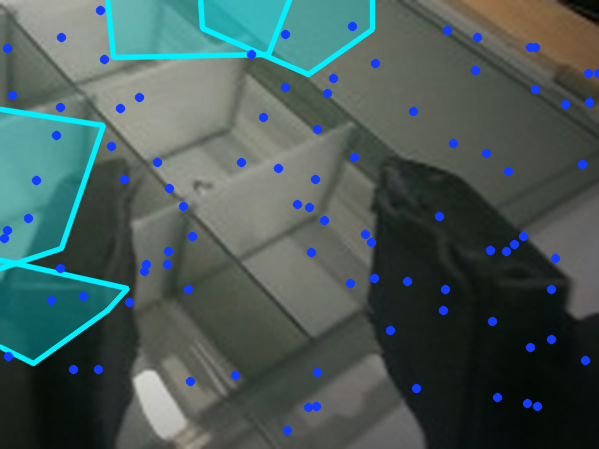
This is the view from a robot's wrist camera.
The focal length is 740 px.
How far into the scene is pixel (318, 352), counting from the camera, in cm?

Approximately 16.8 centimeters.

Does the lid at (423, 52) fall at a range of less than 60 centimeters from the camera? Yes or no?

yes

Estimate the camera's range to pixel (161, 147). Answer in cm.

Looks like 24.9 centimeters.

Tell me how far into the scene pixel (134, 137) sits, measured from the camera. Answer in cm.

Somewhere near 23.4 centimeters.

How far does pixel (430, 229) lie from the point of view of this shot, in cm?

That's 8.7 centimeters.

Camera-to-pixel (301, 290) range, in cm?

Somewhere near 23.1 centimeters.

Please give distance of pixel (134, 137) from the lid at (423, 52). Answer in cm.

Best guess: 14.8 centimeters.

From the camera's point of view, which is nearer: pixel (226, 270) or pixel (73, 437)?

Pixel (73, 437) is the nearer one.

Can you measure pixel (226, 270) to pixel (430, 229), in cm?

I get 10.2 centimeters.

